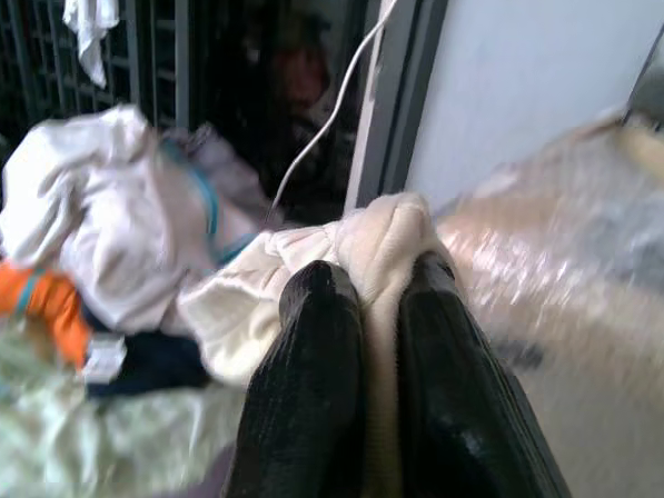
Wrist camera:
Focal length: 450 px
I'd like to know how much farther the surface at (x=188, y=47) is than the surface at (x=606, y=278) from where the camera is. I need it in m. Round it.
Approximately 0.87 meters.

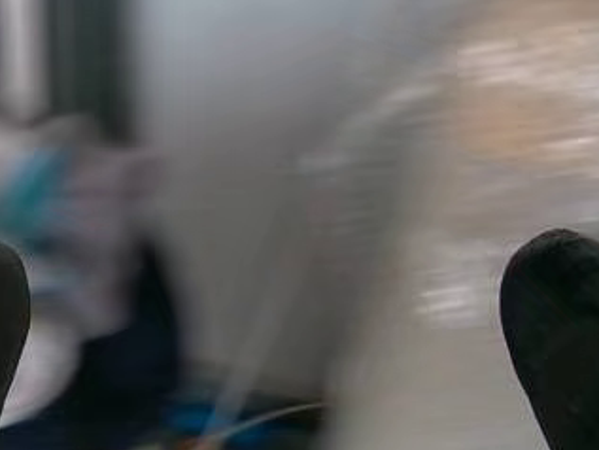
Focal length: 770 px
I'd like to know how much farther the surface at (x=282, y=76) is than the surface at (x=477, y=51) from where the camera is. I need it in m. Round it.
Approximately 0.62 meters.

